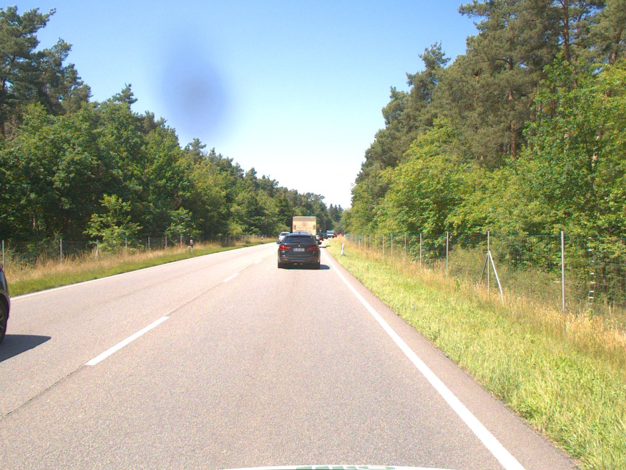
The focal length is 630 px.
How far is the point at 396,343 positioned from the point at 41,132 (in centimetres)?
3892

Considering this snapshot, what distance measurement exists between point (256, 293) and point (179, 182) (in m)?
48.5

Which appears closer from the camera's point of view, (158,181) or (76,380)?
(76,380)

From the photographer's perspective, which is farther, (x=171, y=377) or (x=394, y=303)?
(x=394, y=303)

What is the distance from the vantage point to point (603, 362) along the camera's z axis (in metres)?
7.36

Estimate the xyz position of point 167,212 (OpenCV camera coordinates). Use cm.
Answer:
(-1308, -195, 5662)

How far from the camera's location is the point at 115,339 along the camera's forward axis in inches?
353

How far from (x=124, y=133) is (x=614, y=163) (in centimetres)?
4318

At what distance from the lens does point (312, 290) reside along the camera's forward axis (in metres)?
17.0

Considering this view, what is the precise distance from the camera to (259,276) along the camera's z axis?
22075mm

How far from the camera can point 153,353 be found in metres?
8.04

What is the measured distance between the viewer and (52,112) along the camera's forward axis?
56.0m

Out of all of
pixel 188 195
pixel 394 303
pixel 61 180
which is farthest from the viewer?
pixel 188 195

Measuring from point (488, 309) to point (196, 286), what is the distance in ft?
27.7

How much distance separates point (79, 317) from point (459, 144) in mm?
39773

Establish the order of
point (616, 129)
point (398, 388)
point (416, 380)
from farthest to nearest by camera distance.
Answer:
point (616, 129), point (416, 380), point (398, 388)

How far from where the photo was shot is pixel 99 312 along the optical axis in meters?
11.9

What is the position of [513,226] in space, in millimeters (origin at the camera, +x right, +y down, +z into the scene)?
(9466, -401, 29837)

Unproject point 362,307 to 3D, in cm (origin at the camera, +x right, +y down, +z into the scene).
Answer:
(103, 144, 1310)

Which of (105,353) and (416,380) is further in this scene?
(105,353)

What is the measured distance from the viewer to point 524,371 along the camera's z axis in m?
6.56

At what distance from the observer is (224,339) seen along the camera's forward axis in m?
9.12

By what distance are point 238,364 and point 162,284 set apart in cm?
1141
